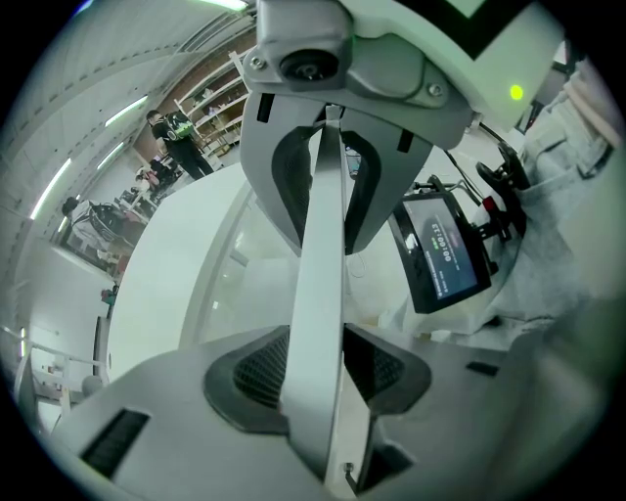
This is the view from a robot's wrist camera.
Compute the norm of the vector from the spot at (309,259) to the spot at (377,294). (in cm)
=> It's about 90.2 cm.
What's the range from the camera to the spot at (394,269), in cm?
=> 87.9 cm, roughly.
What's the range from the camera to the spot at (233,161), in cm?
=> The camera is 252.0 cm from the spot at (233,161).
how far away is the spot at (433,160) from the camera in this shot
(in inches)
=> It's 47.7 in away.
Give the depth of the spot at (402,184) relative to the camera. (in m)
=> 0.065 m, roughly.
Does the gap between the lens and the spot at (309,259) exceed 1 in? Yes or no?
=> yes
